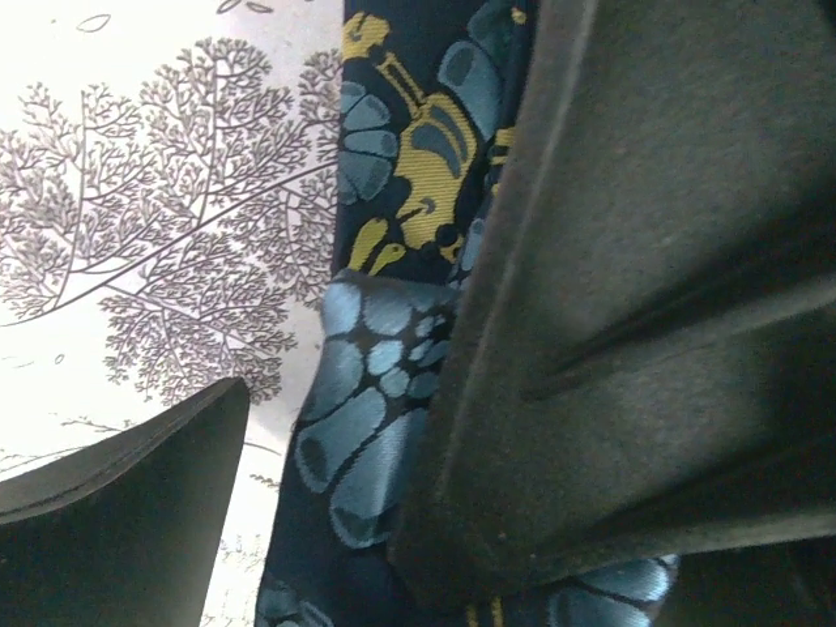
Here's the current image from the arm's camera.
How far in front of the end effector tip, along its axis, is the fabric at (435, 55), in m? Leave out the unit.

0.036

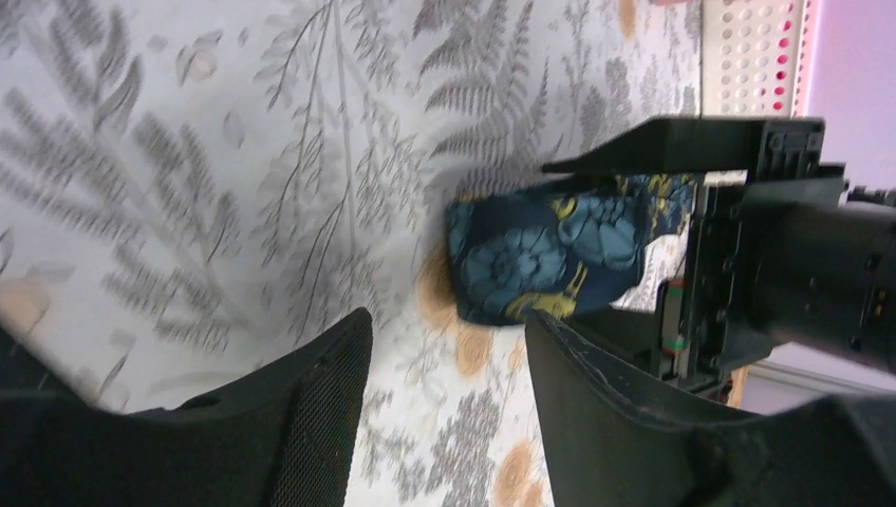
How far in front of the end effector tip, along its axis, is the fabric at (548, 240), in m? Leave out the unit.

0.031

